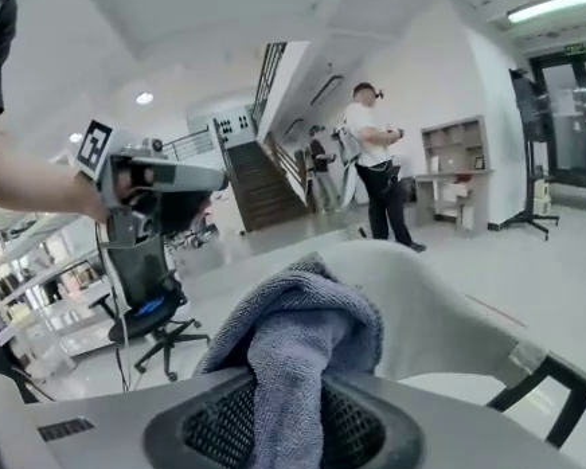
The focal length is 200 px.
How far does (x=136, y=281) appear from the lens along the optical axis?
138.1 cm

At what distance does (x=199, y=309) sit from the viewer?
2.02 metres

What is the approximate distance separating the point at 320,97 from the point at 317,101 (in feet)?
0.66

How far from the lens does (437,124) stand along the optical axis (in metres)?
2.29

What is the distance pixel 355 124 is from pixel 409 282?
193.8 cm

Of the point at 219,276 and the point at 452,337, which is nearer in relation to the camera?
the point at 452,337

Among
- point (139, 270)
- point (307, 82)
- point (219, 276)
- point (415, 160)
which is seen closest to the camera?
point (139, 270)

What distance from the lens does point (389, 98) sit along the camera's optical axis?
2.94 m

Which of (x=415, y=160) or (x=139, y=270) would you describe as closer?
(x=139, y=270)

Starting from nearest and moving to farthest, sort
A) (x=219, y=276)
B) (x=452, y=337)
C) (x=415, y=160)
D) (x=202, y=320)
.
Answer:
1. (x=452, y=337)
2. (x=202, y=320)
3. (x=219, y=276)
4. (x=415, y=160)

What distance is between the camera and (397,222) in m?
1.97

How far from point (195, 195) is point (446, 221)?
3403 mm

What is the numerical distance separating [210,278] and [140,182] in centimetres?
230.6

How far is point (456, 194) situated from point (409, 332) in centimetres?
234.3

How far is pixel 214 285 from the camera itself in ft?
7.42

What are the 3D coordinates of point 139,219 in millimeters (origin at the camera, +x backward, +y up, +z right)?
(-186, 20, -162)

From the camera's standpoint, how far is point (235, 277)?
2.30 meters

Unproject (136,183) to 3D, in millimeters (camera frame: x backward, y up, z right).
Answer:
(-171, 55, -152)

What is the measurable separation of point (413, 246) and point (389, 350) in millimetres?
2101

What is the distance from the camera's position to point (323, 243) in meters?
2.50

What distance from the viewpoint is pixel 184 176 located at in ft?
0.57

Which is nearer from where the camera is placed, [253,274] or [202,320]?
[202,320]

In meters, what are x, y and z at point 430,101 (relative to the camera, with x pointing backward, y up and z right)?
(-2.260, 1.841, 1.825)
